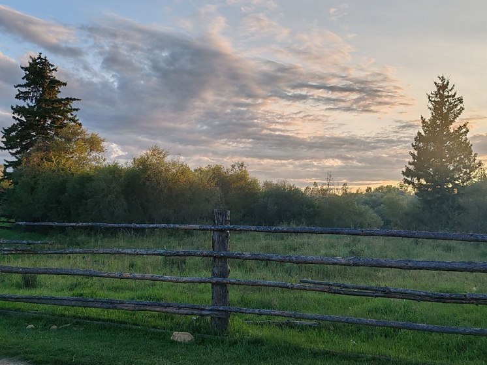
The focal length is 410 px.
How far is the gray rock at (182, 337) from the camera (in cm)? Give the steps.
Edge pixels: (171, 336), (194, 338)
Real size ~ 31.7 cm
Size in pixels = sqrt((194 - 171)**2 + (338 - 336)**2) = 23 px
Distance = focal length * real size / size in pixels = 410 * 31.7 / 23 = 565.1 cm
